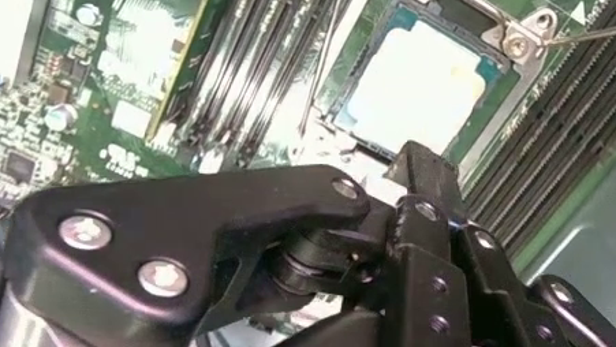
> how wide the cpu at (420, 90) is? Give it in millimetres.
44 millimetres.
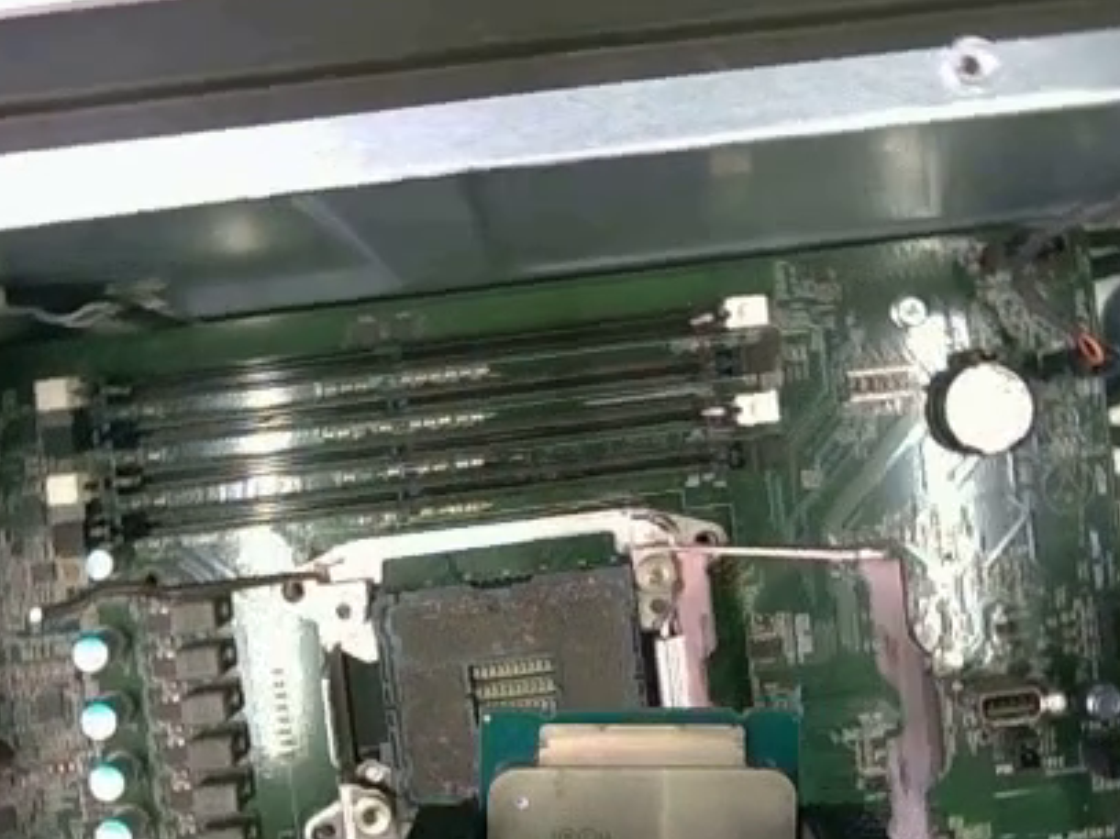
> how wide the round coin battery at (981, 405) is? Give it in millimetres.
24 millimetres.
